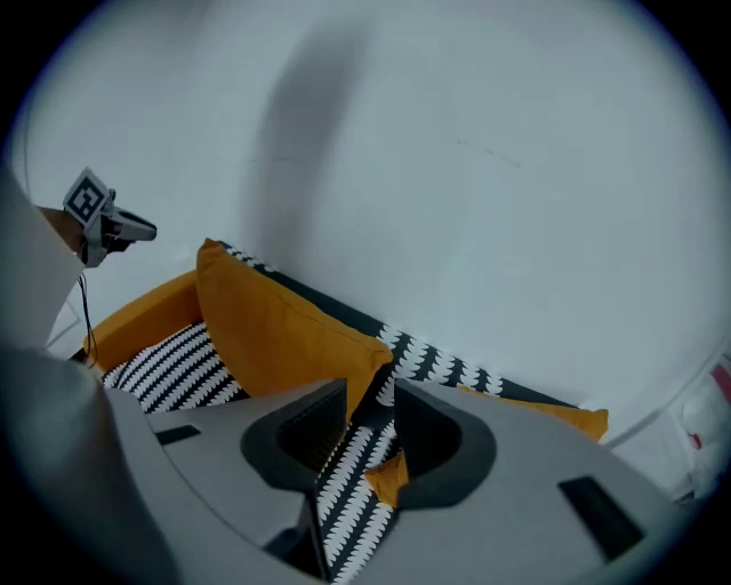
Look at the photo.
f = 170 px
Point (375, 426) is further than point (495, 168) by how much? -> Roughly 216 millimetres.
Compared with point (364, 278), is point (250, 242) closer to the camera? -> No
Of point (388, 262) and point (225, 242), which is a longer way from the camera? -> Point (225, 242) is more distant.
